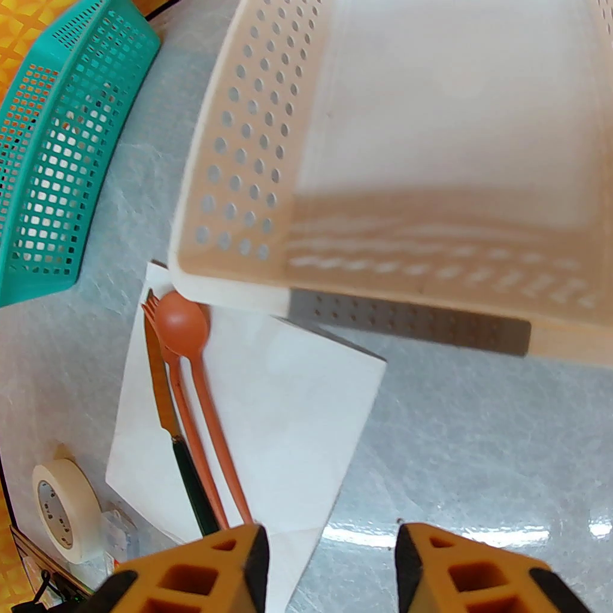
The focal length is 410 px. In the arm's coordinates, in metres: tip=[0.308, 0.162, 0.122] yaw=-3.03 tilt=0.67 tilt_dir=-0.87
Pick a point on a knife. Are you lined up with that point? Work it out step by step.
Knife: pixel (202, 509)
Where the gripper would land if lowered straight down: (420, 436)
Gap right in the image ≈ -0.146 m
Gap up in the image ≈ -0.066 m
Image right, in the arm's axes = (cos(yaw), sin(yaw)) = (cos(-3.03), sin(-3.03)) = (-0.994, -0.111)
Image up, in the arm's axes = (-sin(yaw), cos(yaw)) = (0.111, -0.994)
Move = gap right × image right + gap up × image up = -0.146 × (-0.994, -0.111) + (-0.066) × (0.111, -0.994) = (0.138, 0.082) m
Target = tip + move = (0.308, 0.162) + (0.138, 0.082) = (0.446, 0.244) m
Length of the move = √(0.138² + 0.082²) = 0.161 m
Lined up (within 0.02 m)? 0.161 ≥ 0.02, so no
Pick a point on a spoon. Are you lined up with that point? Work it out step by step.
Spoon: pixel (181, 320)
Where the gripper would land if lowered straight down: (420, 436)
Gap right in the image ≈ -0.147 m
Gap up in the image ≈ 0.065 m
Image right, in the arm's axes = (cos(yaw), sin(yaw)) = (cos(-3.03), sin(-3.03)) = (-0.994, -0.111)
Image up, in the arm's axes = (-sin(yaw), cos(yaw)) = (0.111, -0.994)
Move = gap right × image right + gap up × image up = -0.147 × (-0.994, -0.111) + 0.065 × (0.111, -0.994) = (0.153, -0.048) m
Target = tip + move = (0.308, 0.162) + (0.153, -0.048) = (0.461, 0.114) m
Length of the move = √(0.153² + (-0.048)²) = 0.160 m
Lined up (within 0.02 m)? 0.160 ≥ 0.02, so no
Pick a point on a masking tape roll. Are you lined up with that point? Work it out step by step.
Masking tape roll: pixel (69, 507)
Where the gripper would land if lowered straight down: (420, 436)
Gap right in the image ≈ -0.317 m
Gap up in the image ≈ -0.109 m
Image right, in the arm's axes = (cos(yaw), sin(yaw)) = (cos(-3.03), sin(-3.03)) = (-0.994, -0.111)
Image up, in the arm's axes = (-sin(yaw), cos(yaw)) = (0.111, -0.994)
Move = gap right × image right + gap up × image up = -0.317 × (-0.994, -0.111) + (-0.109) × (0.111, -0.994) = (0.303, 0.144) m
Target = tip + move = (0.308, 0.162) + (0.303, 0.144) = (0.611, 0.306) m
Length of the move = √(0.303² + 0.144²) = 0.335 m
Lined up (within 0.02 m)? 0.335 ≥ 0.02, so no
